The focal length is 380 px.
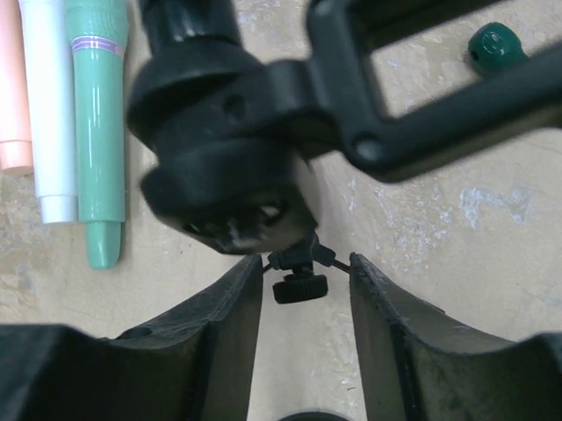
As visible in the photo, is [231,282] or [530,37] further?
[530,37]

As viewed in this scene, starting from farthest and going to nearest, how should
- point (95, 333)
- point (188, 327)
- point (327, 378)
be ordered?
point (95, 333) → point (327, 378) → point (188, 327)

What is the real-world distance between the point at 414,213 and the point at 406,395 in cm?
23.9

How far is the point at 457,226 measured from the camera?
0.29 metres

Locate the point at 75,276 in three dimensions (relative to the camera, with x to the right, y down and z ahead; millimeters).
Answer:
(-163, 53, 313)

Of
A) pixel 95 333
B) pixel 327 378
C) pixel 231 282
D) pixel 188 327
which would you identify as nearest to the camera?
pixel 188 327

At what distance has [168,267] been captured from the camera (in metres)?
0.31

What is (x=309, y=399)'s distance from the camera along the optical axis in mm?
283

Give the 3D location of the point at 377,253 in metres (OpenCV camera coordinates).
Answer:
(0.075, 0.034, 0.294)

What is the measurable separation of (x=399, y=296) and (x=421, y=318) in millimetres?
17

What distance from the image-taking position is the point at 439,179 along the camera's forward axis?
0.975 feet

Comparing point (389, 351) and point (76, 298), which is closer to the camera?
point (389, 351)

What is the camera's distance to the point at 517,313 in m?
0.28

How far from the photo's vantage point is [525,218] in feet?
0.94

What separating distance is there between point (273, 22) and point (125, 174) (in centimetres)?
17.9

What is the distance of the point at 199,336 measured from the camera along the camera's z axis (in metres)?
0.07

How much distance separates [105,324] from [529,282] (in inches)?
13.02

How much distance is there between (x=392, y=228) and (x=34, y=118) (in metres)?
0.29

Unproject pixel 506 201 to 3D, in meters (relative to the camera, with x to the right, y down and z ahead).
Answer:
(0.179, -0.007, 0.290)

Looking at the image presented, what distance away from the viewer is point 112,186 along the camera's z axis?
297mm

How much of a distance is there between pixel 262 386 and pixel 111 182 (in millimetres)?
192

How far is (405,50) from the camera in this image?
0.32m
